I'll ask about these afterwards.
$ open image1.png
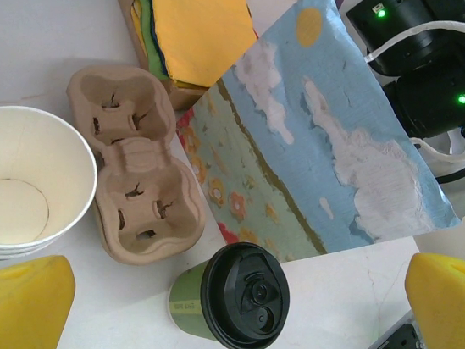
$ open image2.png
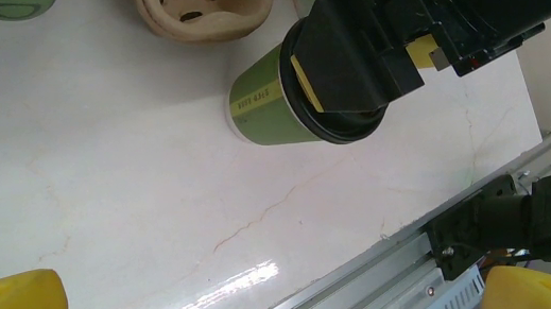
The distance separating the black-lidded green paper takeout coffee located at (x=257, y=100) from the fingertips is 0.202 m.
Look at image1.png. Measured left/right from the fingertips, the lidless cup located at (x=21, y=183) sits 0.185 m left.
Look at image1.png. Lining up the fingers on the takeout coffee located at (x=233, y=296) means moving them 0.003 m left and 0.150 m down.
